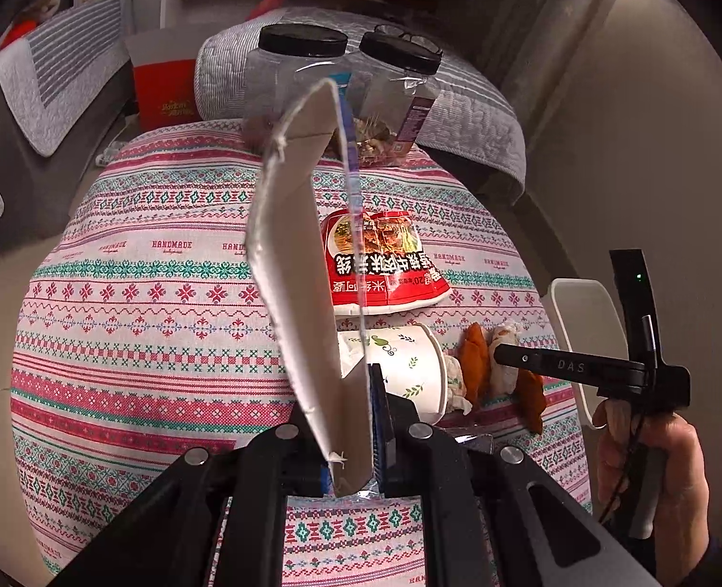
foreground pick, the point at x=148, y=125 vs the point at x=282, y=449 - The point at x=282, y=449.
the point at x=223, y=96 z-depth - 32.4 centimetres.
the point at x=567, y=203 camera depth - 69.6 centimetres.
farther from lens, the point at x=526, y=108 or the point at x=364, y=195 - The point at x=526, y=108.
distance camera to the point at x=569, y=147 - 63.2 centimetres.
